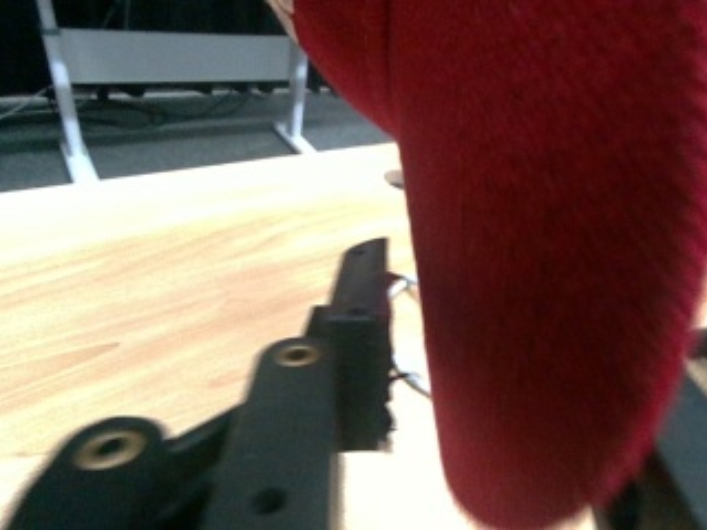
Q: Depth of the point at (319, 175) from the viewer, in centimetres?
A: 50.0 centimetres.
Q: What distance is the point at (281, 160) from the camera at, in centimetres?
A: 51.3 centimetres.
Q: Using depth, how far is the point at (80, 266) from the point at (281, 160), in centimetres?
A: 23.3 centimetres.
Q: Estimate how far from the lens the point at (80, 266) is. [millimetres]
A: 340 millimetres.
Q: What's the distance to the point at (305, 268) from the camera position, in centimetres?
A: 37.5 centimetres.
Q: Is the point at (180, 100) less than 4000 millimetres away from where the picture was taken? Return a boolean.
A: True
